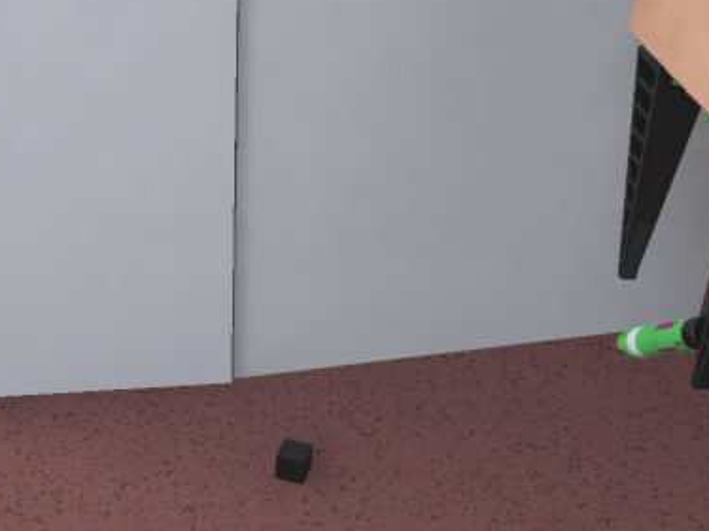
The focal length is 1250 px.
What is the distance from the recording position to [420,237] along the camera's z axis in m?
0.756

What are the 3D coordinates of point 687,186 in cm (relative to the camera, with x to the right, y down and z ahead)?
(19.6, -4.7, 79.3)

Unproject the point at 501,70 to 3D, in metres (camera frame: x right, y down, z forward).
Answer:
(0.079, -0.106, 0.711)

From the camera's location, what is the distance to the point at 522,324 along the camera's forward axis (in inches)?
32.14

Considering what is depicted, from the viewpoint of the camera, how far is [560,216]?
2.552ft

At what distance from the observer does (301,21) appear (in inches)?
25.92

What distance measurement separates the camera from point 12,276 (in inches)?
27.28

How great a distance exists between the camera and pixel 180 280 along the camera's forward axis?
71.7 centimetres

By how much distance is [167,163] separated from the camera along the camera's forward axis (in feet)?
2.212

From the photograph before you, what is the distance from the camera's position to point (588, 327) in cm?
83.4

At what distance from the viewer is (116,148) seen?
66.3 cm

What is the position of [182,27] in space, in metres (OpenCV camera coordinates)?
(-0.087, -0.121, 0.634)
